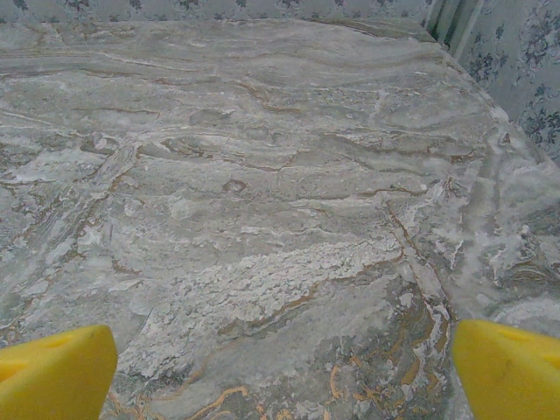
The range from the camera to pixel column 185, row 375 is 0.146 m.
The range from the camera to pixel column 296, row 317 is 0.165 m.
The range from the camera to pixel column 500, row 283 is 0.181 m.
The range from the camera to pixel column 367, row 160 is 0.241 m.
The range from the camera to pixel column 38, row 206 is 0.203 m.
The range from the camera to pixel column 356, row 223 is 0.204 m.
